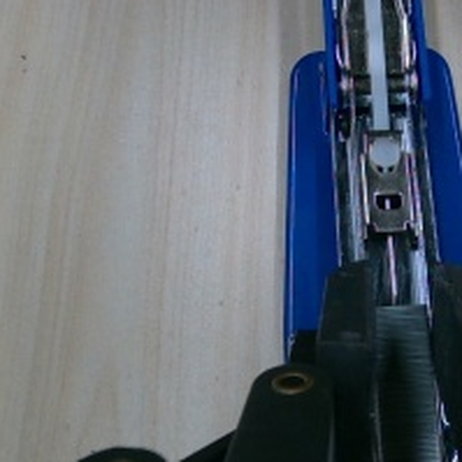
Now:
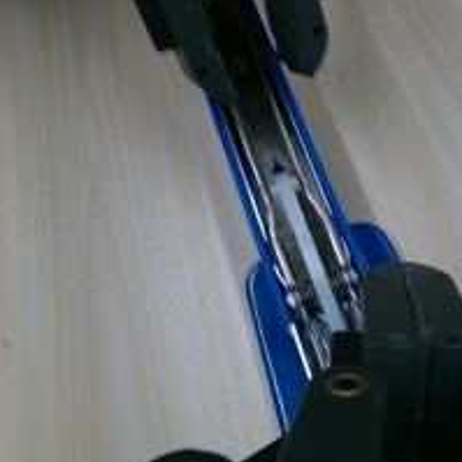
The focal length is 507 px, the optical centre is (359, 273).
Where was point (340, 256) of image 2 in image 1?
[406, 57]
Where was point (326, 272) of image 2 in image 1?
[386, 72]
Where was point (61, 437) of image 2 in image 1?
[58, 170]
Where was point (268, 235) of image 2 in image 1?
[338, 10]
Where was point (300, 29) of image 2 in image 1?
moved
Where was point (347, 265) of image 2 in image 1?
[411, 69]
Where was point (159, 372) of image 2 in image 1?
[174, 138]
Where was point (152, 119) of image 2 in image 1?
out of view
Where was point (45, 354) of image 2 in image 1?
[60, 83]
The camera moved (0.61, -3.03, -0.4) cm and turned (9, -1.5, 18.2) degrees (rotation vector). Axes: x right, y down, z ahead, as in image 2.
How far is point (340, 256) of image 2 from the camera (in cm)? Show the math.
Match in image 1: (406, 57)
Lens distortion: small
With the camera's turn undone = (406, 57) rotated by (-9, 1.5, -18.2) degrees = (362, 139)
Disparity in y = 139 - 256 = -117 px
Pixels from centre = 139 - 273 = -134 px
Depth = (focal length · move down - pixels from centre · move ahead) / disparity = (507 · (-3.03) - (-134) · (-0.4)) / (-117) = (-1536.21 - 53.6) / (-117) = -1589.81 / (-117) = 13.6 cm
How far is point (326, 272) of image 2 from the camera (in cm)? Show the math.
Match in image 1: (386, 72)
Lens distortion: small
With the camera's turn undone = (386, 72) rotated by (-9, 1.5, -18.2) degrees = (349, 158)
Disparity in y = 158 - 272 = -114 px
Pixels from centre = 158 - 273 = -115 px
Depth = (focal length · move down - pixels from centre · move ahead) / disparity = (507 · (-3.03) - (-115) · (-0.4)) / (-114) = (-1536.21 - 46) / (-114) = -1582.21 / (-114) = 13.9 cm
